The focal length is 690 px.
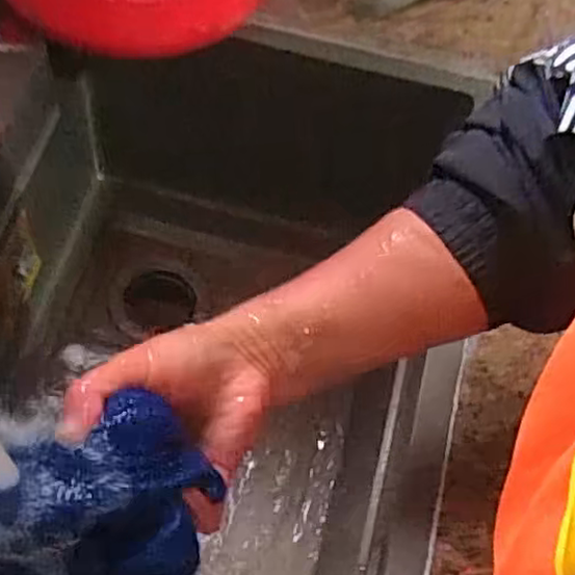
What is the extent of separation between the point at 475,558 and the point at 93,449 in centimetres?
25.9

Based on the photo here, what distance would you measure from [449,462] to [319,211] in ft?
1.225

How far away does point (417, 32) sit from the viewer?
2.209 ft

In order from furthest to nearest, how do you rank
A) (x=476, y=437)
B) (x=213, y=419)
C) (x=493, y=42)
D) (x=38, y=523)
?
(x=493, y=42), (x=476, y=437), (x=213, y=419), (x=38, y=523)

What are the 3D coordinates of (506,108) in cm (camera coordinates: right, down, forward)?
(9.5, -7.5, 35.6)

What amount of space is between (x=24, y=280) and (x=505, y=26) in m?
0.478

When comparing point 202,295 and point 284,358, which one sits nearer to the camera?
point 284,358

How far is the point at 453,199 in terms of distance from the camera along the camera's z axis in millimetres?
362

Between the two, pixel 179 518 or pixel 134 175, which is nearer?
pixel 179 518

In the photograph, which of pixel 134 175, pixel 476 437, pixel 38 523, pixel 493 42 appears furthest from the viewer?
pixel 134 175

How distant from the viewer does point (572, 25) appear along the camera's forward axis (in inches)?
27.69

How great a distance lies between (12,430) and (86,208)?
482 mm

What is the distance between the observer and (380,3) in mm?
687

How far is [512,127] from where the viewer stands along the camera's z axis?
35.0 centimetres

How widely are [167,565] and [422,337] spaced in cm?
17.1

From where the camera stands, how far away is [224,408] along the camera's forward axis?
1.143ft

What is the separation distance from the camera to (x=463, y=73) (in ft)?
2.138

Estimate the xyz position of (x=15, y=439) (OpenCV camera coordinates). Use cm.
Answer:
(-12.6, 7.0, 29.9)

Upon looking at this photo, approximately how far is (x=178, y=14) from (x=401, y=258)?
336mm

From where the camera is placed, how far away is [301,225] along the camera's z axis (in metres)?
0.774

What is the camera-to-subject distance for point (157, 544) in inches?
11.54

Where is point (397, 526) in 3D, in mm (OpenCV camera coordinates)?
(70, 154, 437)
